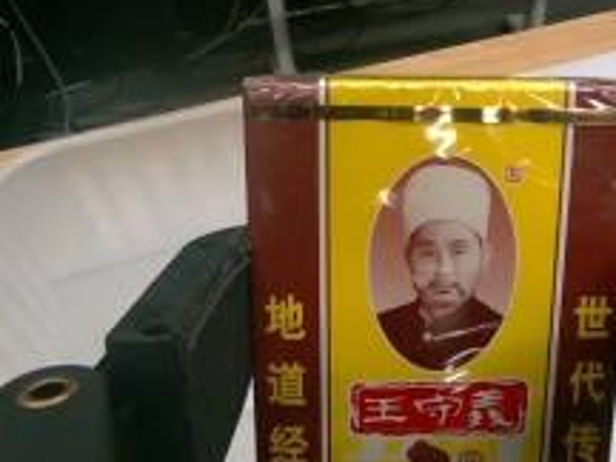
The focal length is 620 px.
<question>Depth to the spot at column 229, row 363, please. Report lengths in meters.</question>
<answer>Maybe 0.083 m.</answer>
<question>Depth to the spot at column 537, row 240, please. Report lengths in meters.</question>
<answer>Maybe 0.085 m.</answer>
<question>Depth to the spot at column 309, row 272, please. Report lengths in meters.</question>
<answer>Maybe 0.088 m.</answer>
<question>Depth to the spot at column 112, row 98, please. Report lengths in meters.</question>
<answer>Maybe 1.678 m.</answer>
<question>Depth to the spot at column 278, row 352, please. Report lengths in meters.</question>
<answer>Maybe 0.091 m.</answer>
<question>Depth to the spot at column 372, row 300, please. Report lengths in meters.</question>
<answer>Maybe 0.089 m.</answer>
